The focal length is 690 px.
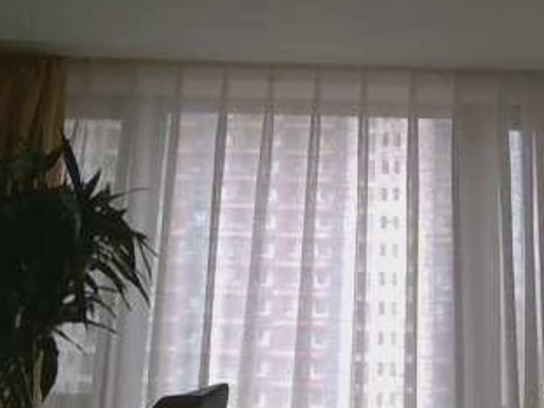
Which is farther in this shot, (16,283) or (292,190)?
(292,190)

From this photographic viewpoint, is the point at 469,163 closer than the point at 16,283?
No

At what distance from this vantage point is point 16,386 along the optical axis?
6.208 feet

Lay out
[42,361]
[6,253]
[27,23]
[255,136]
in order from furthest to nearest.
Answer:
[255,136], [27,23], [42,361], [6,253]

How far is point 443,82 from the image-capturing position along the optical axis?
2.711m

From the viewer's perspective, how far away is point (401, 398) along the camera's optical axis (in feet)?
7.958

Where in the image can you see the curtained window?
[386,264]

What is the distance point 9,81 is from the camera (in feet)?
9.104

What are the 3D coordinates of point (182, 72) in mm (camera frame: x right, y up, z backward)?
(-353, 531, -2872)

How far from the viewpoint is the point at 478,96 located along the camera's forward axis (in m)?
2.710

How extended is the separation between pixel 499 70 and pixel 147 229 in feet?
4.906

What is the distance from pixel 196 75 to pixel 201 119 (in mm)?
191

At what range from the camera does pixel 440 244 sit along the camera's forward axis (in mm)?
2565

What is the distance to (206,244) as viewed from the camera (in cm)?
266.9

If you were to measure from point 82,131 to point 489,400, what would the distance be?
74.14 inches

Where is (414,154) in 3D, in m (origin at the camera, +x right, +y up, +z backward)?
(0.560, 0.195, -2.665)

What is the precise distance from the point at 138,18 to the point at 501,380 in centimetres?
179.6

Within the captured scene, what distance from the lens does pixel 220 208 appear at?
269.9 centimetres
